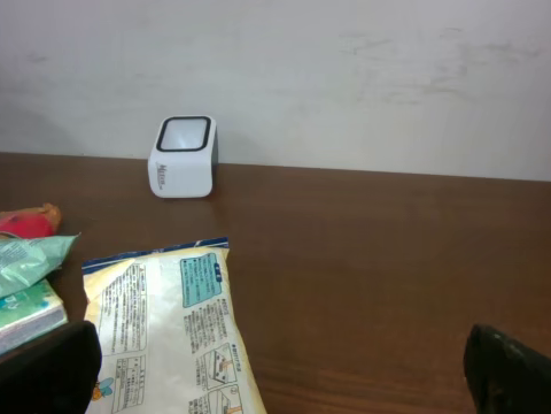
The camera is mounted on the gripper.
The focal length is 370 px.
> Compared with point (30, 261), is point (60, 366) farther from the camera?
No.
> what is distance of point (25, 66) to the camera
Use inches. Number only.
25.4
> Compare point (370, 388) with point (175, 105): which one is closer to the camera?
point (370, 388)
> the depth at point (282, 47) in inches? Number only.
21.7
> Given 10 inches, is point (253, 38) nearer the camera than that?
No.
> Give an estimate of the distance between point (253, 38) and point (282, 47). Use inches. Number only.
1.8
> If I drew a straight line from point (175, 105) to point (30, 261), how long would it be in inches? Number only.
14.3
